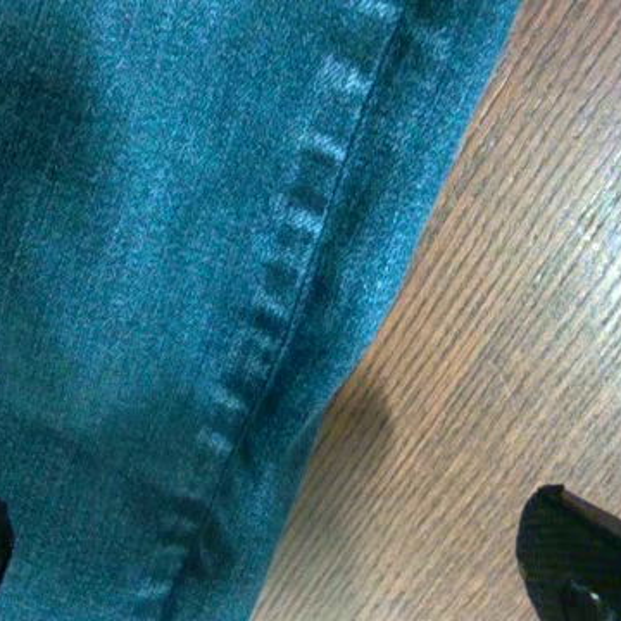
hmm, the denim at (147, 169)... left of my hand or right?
Pretty sure it's left.
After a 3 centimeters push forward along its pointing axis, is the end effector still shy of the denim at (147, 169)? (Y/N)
Y.
